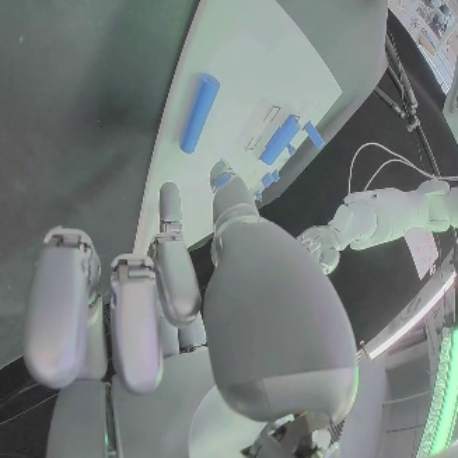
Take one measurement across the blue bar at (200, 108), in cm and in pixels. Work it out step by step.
Physical span ≈ 4.8 cm
Opposite edges: (188, 153), (210, 76)
Span in the image = √((210 − 188)² + (153 − 76)²) = 80 px
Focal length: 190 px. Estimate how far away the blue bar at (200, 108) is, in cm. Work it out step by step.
Distance = focal length × physical span ÷ span in the image = 190 × 4.8 ÷ 80 = 11.4 cm
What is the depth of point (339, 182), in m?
0.70
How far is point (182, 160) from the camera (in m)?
0.17
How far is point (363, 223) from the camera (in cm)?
36.2
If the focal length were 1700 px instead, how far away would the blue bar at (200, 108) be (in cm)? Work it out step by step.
Distance = focal length × physical span ÷ span in the image = 1700 × 4.8 ÷ 80 = 102.0 cm
